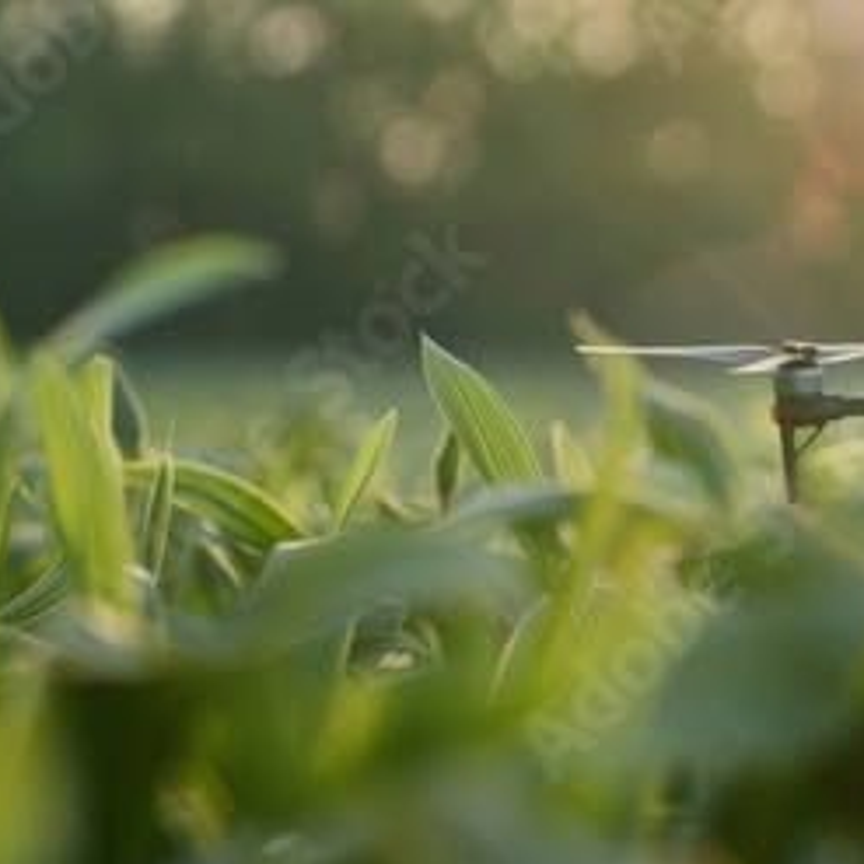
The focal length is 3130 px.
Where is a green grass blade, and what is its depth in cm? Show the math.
Pixel: (82, 484)
Edge pixels: (50, 358), (117, 606)
Apparent size = √((117 − 50)² + (606 − 358)²) = 257 px
Real size ≈ 9.4 cm
Distance from the camera = focal length × real size / apparent size = 3130 × 9.4 / 257 = 114.5 cm
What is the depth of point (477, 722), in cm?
91.9
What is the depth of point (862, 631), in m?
0.898
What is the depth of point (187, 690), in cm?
91.5
